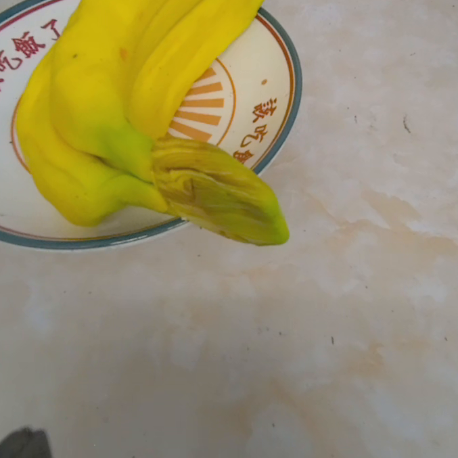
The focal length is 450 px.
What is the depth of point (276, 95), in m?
0.243
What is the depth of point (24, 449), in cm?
8.5
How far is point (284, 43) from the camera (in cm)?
25.8
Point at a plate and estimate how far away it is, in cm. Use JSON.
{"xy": [236, 112], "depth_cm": 24.7}
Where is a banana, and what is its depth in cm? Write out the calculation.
Pixel: (213, 24)
Opposite edges: (173, 26), (215, 58)
Apparent size = √((215 - 173)² + (58 - 26)²) = 53 px
Actual size ≈ 2.9 cm
Distance from the camera = focal length · actual size / apparent size = 450 · 2.9 / 53 = 24.6 cm
